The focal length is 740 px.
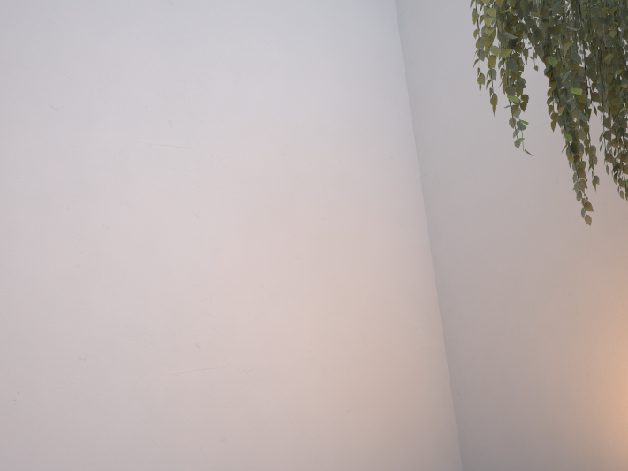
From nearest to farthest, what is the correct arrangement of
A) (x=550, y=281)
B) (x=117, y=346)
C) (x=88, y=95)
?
(x=117, y=346) < (x=88, y=95) < (x=550, y=281)

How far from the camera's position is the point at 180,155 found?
125 inches

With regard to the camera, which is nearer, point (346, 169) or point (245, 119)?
point (245, 119)

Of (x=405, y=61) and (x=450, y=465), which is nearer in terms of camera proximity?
(x=450, y=465)

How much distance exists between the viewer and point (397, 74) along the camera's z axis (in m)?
4.02

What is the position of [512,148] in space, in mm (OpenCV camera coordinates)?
(908, -420, 3444)

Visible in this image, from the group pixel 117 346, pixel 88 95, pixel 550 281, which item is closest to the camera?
pixel 117 346

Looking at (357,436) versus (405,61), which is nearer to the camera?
(357,436)

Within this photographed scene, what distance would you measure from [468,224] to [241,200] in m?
1.11

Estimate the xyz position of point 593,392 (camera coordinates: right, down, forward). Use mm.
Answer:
(1199, 673, 3010)

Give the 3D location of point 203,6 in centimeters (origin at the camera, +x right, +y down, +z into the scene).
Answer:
(-45, -94, 341)

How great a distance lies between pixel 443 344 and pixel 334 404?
758mm

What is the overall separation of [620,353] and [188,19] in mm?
2267

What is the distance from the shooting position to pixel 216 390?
9.81 feet

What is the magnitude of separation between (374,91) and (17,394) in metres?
2.15

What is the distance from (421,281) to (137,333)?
4.77 ft

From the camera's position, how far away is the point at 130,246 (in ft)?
9.69

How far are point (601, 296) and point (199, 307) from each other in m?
1.64

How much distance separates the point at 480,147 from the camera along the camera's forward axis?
11.9 ft

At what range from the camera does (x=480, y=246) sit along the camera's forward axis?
3.58 meters

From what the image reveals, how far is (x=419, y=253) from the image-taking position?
3806mm

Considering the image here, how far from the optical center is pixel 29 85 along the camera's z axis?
115 inches

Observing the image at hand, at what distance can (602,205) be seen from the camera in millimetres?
3025
